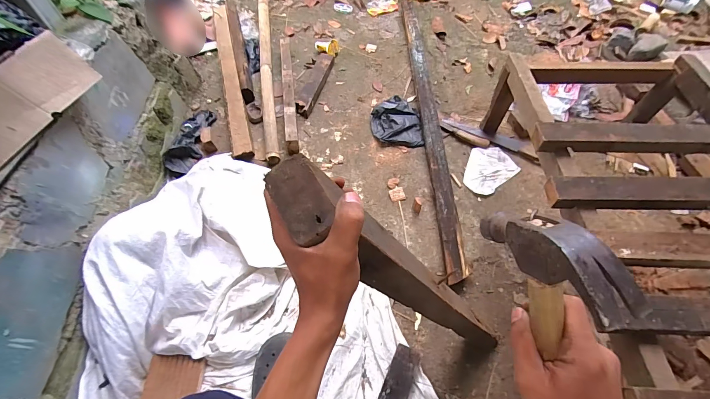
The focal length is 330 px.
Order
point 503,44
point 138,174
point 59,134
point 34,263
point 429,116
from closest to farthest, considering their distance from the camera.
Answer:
point 34,263, point 59,134, point 138,174, point 429,116, point 503,44

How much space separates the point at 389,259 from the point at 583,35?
5.595ft

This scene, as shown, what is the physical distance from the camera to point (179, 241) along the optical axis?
76.4 cm

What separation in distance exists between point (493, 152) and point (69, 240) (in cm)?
121.5

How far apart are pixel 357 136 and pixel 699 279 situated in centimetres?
106.9

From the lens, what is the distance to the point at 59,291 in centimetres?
69.2

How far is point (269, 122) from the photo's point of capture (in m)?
1.17

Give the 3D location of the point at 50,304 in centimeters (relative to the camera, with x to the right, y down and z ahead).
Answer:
(-62.7, 21.6, 67.1)

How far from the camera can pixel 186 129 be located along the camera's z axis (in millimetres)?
1206

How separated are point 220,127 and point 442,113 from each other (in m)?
0.84

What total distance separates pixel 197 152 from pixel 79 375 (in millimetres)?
700

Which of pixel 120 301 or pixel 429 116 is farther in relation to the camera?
pixel 429 116

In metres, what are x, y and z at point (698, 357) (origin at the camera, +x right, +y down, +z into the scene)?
(0.849, 0.390, 0.804)

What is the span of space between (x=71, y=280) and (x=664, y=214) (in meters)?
1.60

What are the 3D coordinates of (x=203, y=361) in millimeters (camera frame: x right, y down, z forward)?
(-354, 379, 761)

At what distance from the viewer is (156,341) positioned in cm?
76.0

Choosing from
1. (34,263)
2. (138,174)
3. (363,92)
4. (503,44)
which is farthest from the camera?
(503,44)

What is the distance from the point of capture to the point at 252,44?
1436 millimetres

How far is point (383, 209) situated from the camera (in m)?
1.02

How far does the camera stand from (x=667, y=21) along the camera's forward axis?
1.52 metres

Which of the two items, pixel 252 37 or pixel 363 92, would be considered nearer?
pixel 363 92

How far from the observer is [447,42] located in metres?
1.48

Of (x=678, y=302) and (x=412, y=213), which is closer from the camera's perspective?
(x=678, y=302)
